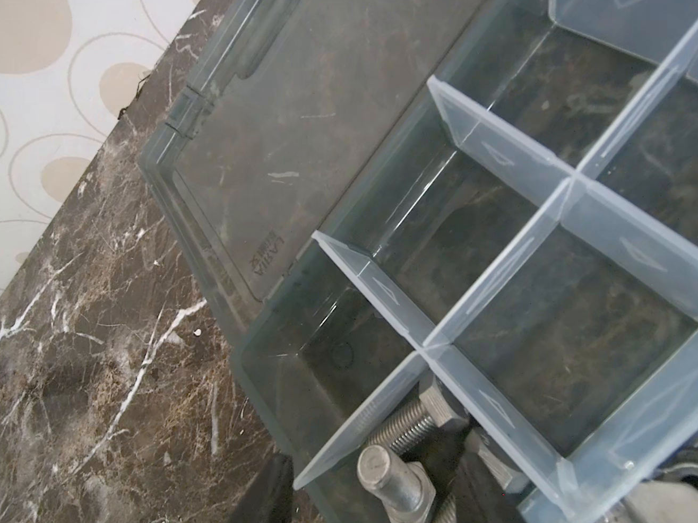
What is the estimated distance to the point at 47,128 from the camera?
0.365 meters

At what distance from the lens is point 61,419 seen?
0.320 metres

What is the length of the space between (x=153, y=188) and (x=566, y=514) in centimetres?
31.2

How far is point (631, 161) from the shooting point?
145mm

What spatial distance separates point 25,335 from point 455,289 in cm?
42.2

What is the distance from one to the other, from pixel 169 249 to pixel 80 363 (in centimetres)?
13.1

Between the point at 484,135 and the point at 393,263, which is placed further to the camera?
the point at 393,263

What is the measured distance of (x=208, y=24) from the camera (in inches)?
12.23

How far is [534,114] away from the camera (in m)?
0.167

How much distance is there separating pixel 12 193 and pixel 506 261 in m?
0.480

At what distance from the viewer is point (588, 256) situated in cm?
14.7

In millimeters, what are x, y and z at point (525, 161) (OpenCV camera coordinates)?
(64, -34, 125)

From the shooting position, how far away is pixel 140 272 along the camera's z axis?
0.301 m

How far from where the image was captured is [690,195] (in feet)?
0.439

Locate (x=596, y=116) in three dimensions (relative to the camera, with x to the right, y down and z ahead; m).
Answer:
(0.112, -0.061, 0.155)

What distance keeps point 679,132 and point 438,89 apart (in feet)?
0.338

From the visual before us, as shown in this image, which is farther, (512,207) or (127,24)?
(127,24)

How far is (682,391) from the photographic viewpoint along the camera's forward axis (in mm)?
101

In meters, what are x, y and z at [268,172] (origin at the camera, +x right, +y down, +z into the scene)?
(-0.054, -0.057, 0.249)

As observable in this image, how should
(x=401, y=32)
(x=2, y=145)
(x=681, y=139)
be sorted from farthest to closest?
1. (x=2, y=145)
2. (x=401, y=32)
3. (x=681, y=139)

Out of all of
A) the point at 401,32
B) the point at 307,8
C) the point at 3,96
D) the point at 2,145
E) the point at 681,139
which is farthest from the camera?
the point at 2,145

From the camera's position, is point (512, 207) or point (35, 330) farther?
point (35, 330)

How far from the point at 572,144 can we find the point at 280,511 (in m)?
0.174
